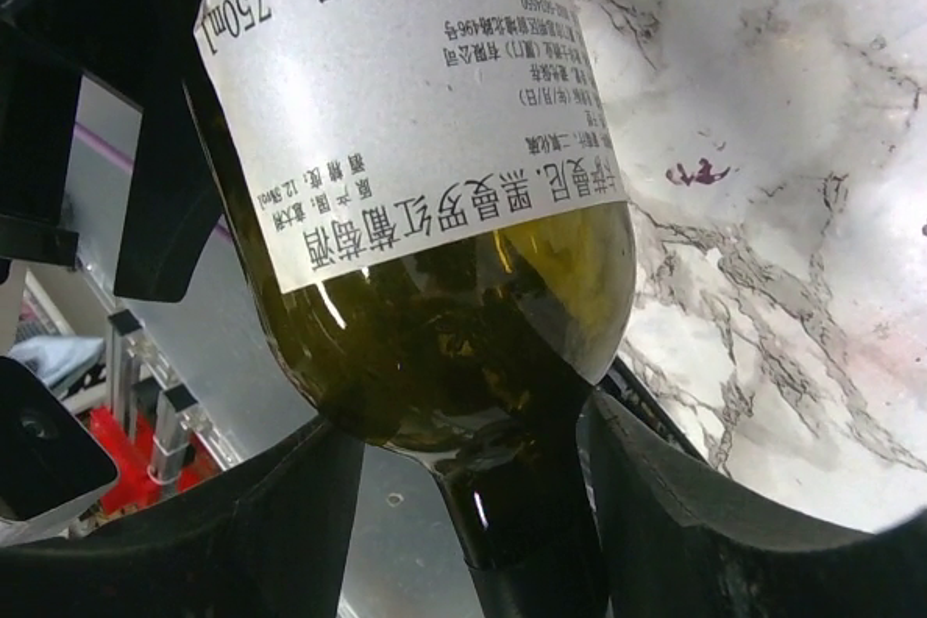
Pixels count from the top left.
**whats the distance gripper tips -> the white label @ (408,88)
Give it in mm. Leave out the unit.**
82

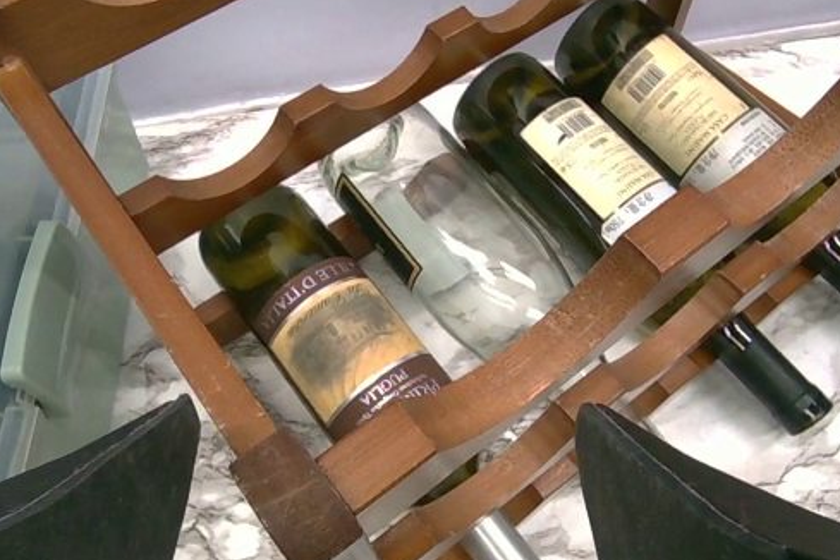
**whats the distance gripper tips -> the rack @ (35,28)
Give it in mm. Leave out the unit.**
190

